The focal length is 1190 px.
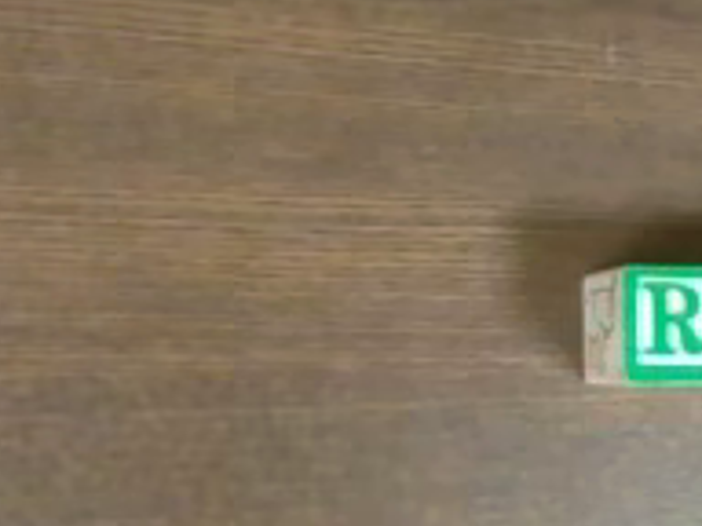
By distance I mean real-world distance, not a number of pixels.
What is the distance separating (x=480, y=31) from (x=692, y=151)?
0.231 feet

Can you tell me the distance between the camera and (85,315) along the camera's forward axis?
30.3 cm

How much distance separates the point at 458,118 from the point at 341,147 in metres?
0.03

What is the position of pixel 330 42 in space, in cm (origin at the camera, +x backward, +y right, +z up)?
(-32.0, -0.4, 5.9)

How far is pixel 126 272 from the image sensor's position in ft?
1.00

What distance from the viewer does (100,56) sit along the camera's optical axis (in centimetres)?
31.1

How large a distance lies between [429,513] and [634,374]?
64mm

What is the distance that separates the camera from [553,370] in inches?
12.57

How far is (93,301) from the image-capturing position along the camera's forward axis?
0.998 feet

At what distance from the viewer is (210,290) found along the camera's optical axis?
30.9 centimetres

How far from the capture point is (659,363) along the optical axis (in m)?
0.29

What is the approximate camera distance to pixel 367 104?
320 millimetres

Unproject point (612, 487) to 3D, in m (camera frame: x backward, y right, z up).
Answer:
(-0.318, 0.071, -0.061)

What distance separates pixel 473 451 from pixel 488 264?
50 mm

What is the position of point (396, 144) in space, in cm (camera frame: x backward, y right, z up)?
(-32.0, 1.3, 3.2)

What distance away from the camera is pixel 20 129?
0.31m

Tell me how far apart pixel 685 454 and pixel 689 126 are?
0.309ft

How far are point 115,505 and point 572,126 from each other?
153mm
